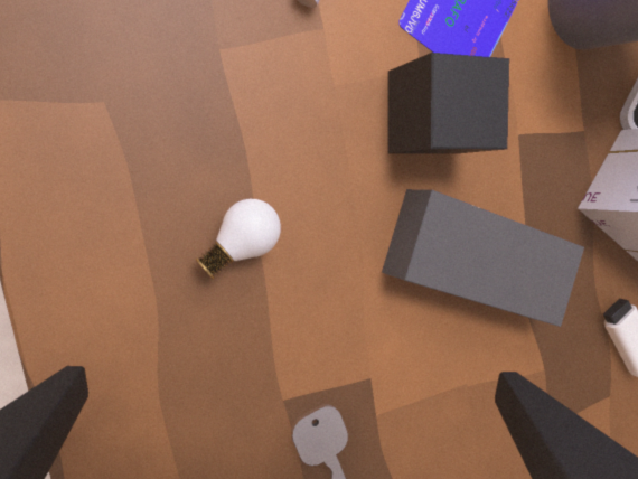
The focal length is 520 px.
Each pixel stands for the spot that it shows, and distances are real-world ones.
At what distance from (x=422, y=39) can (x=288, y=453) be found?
0.711 ft

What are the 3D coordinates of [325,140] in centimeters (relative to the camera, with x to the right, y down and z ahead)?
(0.3, -4.8, 25.0)

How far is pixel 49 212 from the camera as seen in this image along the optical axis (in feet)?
0.692

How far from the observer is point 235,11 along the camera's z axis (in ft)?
0.752

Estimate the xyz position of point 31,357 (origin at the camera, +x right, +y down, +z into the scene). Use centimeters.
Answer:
(-11.9, 4.9, 21.4)

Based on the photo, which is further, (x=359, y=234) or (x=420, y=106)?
(x=359, y=234)

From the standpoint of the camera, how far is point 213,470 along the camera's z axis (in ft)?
0.810

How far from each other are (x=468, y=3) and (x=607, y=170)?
0.126 m

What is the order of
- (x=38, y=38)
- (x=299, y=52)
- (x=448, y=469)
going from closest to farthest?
(x=38, y=38) < (x=299, y=52) < (x=448, y=469)

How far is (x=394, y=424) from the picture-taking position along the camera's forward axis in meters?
0.280

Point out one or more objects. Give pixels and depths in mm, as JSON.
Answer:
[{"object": "key", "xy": [322, 442], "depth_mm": 262}, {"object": "plug", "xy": [631, 338], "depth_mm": 320}, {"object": "block", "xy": [481, 256], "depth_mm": 260}, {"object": "card", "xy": [465, 5], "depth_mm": 269}, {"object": "bulb", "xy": [243, 235], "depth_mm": 216}, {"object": "cube", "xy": [448, 104], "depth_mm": 226}]

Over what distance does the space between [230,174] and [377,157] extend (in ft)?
0.246

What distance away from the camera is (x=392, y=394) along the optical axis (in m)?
0.278

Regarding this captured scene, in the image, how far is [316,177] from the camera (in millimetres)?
251

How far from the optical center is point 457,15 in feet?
0.879

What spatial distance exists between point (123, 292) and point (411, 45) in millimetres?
181

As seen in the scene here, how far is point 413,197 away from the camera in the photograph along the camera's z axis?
25.9 cm
